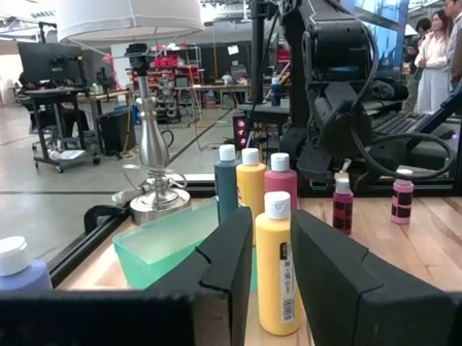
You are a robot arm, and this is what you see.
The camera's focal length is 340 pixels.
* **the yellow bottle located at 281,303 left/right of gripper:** right
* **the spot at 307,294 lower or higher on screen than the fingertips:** lower
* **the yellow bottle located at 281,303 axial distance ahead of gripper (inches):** 7.7
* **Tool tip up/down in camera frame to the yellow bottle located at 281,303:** down
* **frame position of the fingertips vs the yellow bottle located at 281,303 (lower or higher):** higher
